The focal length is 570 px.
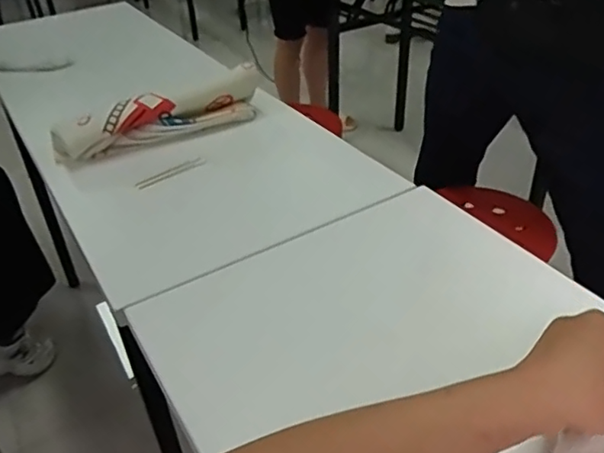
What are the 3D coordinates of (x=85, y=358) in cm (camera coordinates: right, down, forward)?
(-62.2, 37.8, 164.8)

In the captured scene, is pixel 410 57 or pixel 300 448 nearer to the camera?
pixel 300 448

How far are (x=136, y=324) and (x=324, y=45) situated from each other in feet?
5.376

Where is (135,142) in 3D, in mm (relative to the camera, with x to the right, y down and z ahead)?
(-247, -125, 851)

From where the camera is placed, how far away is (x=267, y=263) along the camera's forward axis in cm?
65.7

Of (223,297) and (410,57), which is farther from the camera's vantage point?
(410,57)

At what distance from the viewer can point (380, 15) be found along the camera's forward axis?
2.062 m

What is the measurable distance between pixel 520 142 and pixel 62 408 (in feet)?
4.438

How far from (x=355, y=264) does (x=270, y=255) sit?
0.132 metres

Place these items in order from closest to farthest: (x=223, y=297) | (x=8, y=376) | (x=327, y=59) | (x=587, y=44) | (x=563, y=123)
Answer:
(x=223, y=297)
(x=587, y=44)
(x=563, y=123)
(x=8, y=376)
(x=327, y=59)

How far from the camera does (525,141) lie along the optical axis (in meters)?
1.205

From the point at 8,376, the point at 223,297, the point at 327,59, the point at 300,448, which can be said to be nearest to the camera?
the point at 300,448

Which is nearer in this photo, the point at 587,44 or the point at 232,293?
the point at 232,293

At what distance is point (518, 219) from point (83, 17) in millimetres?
1133

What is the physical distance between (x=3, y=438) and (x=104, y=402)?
0.883ft

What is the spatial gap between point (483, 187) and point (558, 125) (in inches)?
10.39

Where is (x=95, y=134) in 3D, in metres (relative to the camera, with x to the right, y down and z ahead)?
(-0.292, -0.130, 0.812)

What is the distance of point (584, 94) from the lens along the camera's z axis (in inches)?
40.71

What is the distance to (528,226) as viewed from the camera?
1.228 metres

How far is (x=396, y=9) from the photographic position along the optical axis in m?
2.095

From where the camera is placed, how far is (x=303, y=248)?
2.207 ft

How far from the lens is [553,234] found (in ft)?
3.975

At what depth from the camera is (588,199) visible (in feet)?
3.974
